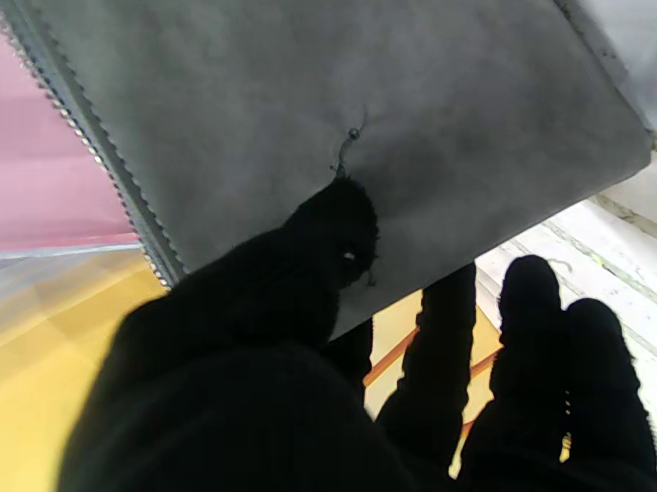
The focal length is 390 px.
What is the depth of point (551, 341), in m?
0.12
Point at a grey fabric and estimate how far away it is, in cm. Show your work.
Pixel: (231, 77)
Edge pixels: (123, 160), (648, 160)
Apparent size = 648 - 123 = 525 px
Real size ~ 17.8 cm
Depth = focal length * real size / apparent size = 390 * 17.8 / 525 = 13.2 cm
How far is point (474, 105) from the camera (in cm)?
13.3
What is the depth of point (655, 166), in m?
0.16
